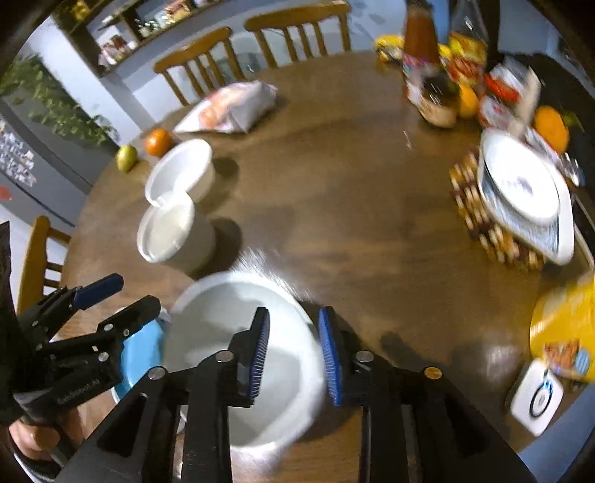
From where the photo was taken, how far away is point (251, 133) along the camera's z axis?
336 millimetres

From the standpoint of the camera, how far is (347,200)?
0.794ft

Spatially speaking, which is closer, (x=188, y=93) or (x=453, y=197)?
(x=453, y=197)

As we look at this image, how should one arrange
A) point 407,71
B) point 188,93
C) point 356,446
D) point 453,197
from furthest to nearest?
point 188,93 > point 407,71 > point 453,197 > point 356,446

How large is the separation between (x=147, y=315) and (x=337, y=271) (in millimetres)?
168

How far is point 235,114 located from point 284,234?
0.222 m

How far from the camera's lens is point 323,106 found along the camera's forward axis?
12.72 inches

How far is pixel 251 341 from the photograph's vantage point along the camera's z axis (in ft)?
0.298

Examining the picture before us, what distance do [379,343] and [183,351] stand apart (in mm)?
173

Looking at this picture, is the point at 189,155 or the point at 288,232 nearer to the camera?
the point at 288,232

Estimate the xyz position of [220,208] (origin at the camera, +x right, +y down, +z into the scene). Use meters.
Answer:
(-0.099, -0.059, 0.286)

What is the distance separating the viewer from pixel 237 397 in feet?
0.215

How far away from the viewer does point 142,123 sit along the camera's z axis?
1048mm

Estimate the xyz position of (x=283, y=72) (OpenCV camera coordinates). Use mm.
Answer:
(-30, -435, 422)

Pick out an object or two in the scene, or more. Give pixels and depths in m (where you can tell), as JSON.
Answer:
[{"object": "blue bowl", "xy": [143, 352], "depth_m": 0.222}, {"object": "white bowl", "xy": [219, 327], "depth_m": 0.191}, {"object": "yellow box", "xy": [565, 327]}]

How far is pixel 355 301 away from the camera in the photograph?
20.1cm

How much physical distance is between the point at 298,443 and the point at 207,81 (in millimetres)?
1361

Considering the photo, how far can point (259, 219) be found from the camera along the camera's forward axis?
26.3 centimetres
